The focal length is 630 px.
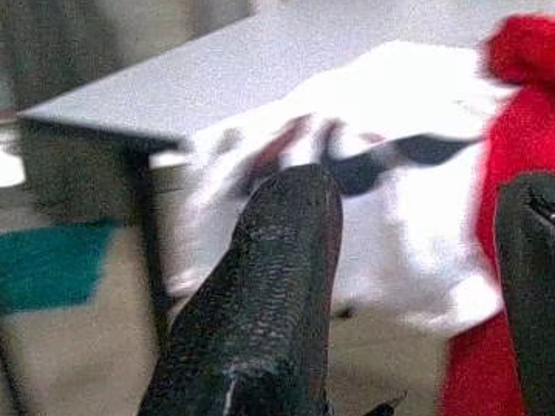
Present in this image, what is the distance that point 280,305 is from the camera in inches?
2.61

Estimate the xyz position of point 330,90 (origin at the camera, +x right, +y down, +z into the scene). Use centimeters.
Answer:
(4.5, -10.0, 53.0)

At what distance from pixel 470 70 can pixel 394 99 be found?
0.126 m

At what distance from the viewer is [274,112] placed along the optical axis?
1.621 ft

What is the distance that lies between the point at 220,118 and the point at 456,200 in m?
0.228

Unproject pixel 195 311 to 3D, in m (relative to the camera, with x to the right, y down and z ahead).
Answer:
(-0.008, 0.011, 0.068)

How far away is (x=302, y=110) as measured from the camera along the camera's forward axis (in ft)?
1.620

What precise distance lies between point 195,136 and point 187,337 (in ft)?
1.398

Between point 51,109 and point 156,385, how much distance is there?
0.560m

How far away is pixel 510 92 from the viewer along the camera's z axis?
528 millimetres

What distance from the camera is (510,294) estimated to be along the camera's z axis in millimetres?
90

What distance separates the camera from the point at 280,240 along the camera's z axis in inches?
2.90

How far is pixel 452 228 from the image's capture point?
381mm

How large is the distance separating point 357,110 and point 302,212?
434 mm

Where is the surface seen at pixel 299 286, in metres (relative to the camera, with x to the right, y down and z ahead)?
(0.002, 0.008, 0.068)

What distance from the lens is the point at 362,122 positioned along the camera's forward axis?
1.579 feet

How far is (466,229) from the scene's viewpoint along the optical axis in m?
0.380

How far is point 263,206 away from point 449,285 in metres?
0.329
